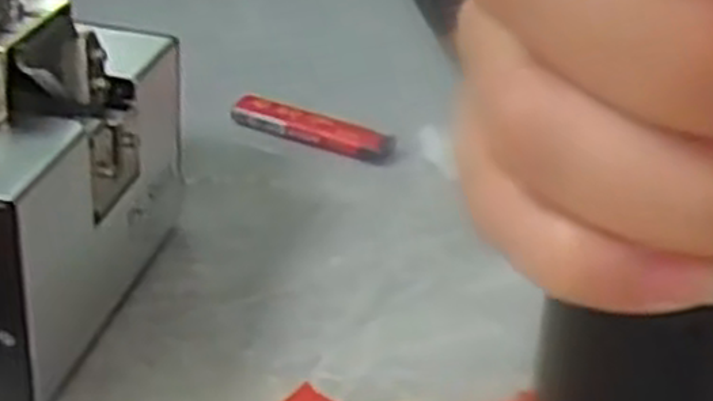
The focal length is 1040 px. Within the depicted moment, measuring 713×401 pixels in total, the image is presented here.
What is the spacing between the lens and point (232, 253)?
1.352ft

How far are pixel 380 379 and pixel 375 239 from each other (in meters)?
0.083

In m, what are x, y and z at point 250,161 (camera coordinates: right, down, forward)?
(-0.049, -0.018, 0.490)

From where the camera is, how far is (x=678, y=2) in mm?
115

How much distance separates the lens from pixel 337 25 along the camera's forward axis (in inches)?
24.53

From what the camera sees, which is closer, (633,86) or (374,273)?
(633,86)

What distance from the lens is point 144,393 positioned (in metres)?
0.336

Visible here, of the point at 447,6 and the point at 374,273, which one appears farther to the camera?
the point at 447,6

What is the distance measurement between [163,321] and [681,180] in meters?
0.273

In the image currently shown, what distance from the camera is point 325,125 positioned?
0.491 m

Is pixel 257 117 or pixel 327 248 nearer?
pixel 327 248

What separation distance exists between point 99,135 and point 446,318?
0.140m

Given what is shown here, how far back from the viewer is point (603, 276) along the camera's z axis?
13.6 cm

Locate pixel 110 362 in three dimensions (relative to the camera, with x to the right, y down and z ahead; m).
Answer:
(-0.080, 0.053, 0.345)

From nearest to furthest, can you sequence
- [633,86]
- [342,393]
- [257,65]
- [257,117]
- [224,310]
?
[633,86]
[342,393]
[224,310]
[257,117]
[257,65]

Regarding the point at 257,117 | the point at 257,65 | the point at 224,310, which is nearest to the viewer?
the point at 224,310

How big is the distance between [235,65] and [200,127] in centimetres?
6.7

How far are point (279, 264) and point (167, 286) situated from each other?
0.043 meters

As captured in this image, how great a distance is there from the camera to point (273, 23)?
620 mm

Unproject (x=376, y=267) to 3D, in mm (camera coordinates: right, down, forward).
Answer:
(8, 26, 408)

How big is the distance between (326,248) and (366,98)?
0.149 meters

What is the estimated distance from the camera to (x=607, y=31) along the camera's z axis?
0.120 m

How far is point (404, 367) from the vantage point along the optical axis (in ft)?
1.173
